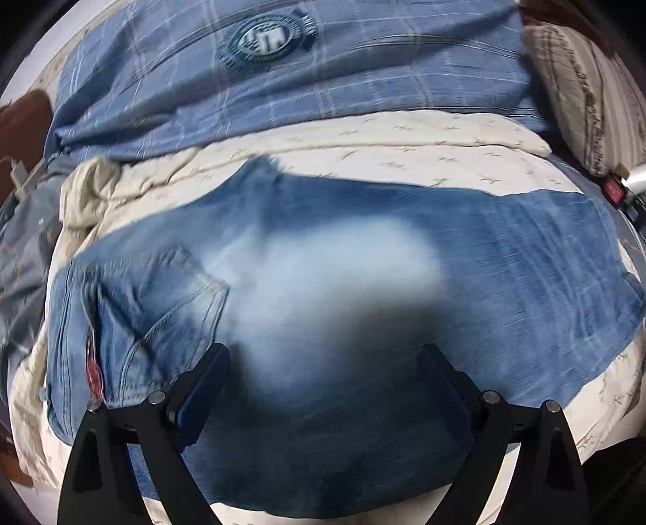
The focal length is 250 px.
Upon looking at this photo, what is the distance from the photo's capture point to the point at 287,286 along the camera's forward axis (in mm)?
144

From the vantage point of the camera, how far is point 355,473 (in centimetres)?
8.4

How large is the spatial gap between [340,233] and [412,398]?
0.356 ft

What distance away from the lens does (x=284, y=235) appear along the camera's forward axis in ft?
0.534

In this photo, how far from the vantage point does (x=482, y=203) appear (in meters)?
0.163

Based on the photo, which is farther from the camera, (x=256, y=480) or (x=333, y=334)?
(x=333, y=334)

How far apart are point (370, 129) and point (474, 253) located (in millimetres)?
220

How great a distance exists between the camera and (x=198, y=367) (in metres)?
0.087

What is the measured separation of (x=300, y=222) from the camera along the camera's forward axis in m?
0.169

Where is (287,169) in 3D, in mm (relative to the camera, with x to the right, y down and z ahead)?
(-37, -116, 245)

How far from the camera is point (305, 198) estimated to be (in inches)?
7.19

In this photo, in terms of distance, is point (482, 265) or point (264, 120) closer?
point (482, 265)

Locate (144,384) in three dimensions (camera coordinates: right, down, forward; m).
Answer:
(-0.095, 0.057, 0.099)

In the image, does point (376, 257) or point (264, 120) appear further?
point (264, 120)

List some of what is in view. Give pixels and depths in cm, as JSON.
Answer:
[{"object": "cream leaf-print blanket", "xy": [404, 141], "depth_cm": 25.2}]

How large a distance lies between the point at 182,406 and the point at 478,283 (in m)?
0.166

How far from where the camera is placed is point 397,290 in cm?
13.9

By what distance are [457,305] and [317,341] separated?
8.3 centimetres
